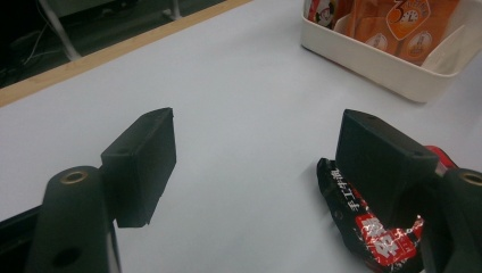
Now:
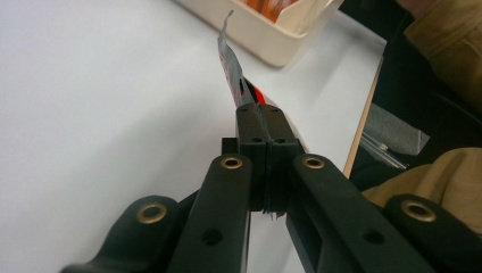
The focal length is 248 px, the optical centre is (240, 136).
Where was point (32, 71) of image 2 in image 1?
[238, 122]
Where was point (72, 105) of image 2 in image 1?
[266, 144]
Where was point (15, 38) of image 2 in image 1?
[225, 100]
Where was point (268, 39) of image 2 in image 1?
[413, 80]
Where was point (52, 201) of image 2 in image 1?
[269, 211]
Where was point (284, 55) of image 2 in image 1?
[430, 92]
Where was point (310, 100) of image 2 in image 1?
[463, 133]
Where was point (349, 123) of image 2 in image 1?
out of view
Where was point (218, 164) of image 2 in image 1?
on the gripper
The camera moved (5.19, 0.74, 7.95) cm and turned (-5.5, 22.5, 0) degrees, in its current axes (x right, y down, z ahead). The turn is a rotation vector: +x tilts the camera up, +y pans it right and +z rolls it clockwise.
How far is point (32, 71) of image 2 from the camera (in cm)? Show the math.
Same point in image 1: (238, 122)
Lens distortion: small
With the camera's turn undone = (238, 122) rotated by (5.5, -22.5, 0) degrees = (134, 95)
Parallax in x = 134 - 32 = 102 px
Pixels from centre = 134 - 240 = -106 px
Depth = (focal length × move right - pixels from centre × move ahead) / parallax = (248 × 5.19 - (-106) × 7.95) / 102 = (1287.12 - (-842.7)) / 102 = 2129.82 / 102 = 20.9 cm
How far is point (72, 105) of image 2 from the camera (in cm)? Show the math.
Same point in image 1: (266, 144)
Lens distortion: small
With the camera's turn undone = (266, 144) rotated by (5.5, -22.5, 0) degrees = (166, 120)
Parallax in x = 166 - 72 = 94 px
Pixels from centre = 166 - 240 = -74 px
Depth = (focal length × move right - pixels from centre × move ahead) / parallax = (248 × 5.19 - (-74) × 7.95) / 94 = (1287.12 - (-588.3)) / 94 = 1875.42 / 94 = 20.0 cm
